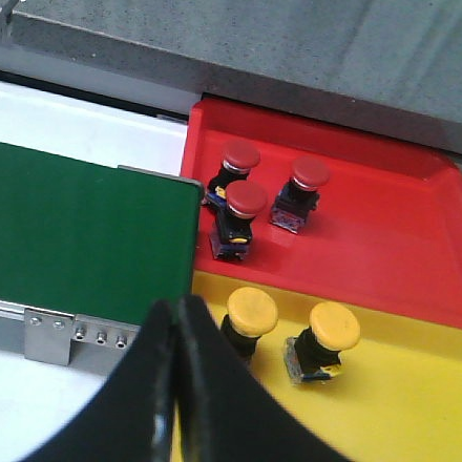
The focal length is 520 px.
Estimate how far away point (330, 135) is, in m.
0.611
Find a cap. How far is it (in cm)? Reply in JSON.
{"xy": [252, 309], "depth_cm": 37.2}
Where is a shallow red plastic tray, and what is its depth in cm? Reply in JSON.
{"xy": [394, 242], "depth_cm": 55.4}
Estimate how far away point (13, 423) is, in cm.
36.2
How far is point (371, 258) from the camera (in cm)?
53.1
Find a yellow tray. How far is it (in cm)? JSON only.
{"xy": [424, 391], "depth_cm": 43.7}
